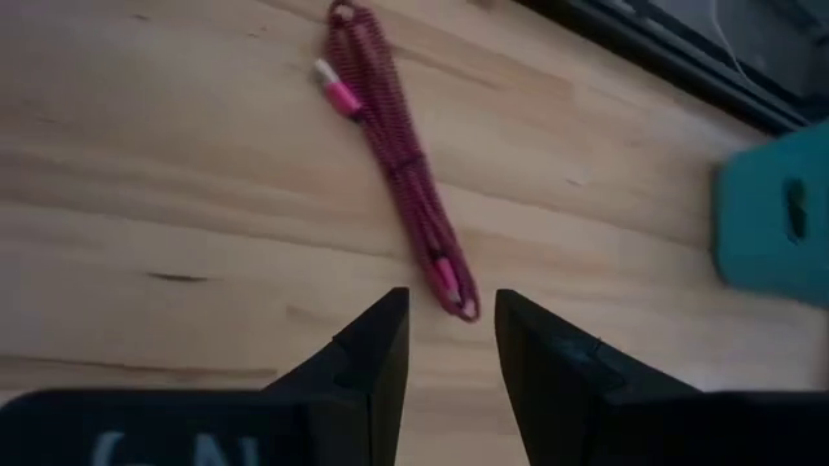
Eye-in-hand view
- How much lateral travel brings the tool tip in line with the teal bin at [772, 180]?
- 26.6 centimeters to the right or so.
- How far forward until the jaws are level with the teal bin at [772, 180]?
- 22.3 centimeters.
